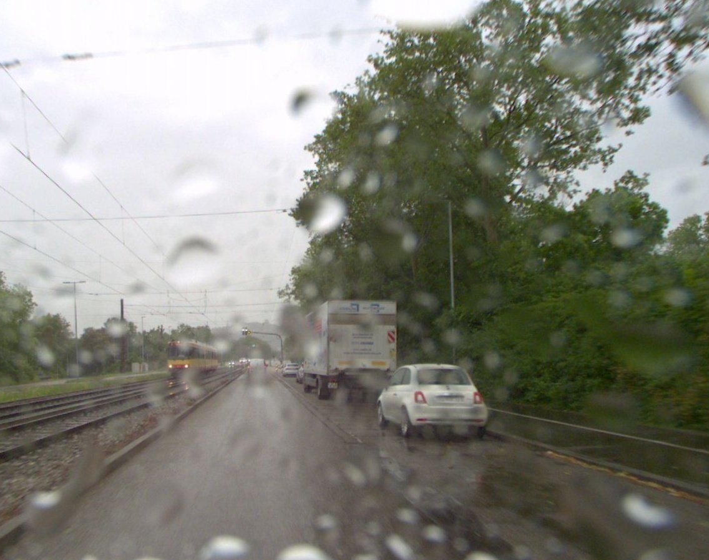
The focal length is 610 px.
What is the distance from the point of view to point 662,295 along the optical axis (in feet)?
57.0

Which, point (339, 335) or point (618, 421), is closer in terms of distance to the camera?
point (618, 421)

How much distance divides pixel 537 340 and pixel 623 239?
12.3 meters

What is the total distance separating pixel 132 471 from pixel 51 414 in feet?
32.6

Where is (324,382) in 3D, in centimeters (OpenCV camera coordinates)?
(-137, 413, 2441)

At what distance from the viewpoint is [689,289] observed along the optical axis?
1810 centimetres

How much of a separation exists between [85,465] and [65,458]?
0.97 meters

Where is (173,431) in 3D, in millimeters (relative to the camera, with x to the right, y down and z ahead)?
(-3925, 3221, 12334)

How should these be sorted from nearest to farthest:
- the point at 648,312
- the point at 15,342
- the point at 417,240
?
the point at 648,312 < the point at 417,240 < the point at 15,342

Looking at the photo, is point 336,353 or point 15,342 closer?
point 336,353

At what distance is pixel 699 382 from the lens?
12824mm

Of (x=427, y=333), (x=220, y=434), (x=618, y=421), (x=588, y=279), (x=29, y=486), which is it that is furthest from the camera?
(x=427, y=333)

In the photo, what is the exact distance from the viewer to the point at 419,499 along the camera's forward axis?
12.2m

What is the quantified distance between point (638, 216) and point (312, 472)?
21.7 metres

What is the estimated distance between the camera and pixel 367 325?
2275cm

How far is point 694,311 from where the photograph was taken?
1501cm

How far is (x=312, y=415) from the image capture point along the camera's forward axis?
22140mm

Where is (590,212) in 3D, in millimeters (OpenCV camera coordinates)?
(8739, -2396, 26239)

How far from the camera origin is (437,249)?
40770 mm

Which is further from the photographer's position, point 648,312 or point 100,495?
point 648,312

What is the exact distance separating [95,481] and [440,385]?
7.51 metres

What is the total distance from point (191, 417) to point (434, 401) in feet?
22.9

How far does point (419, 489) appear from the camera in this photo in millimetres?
12040
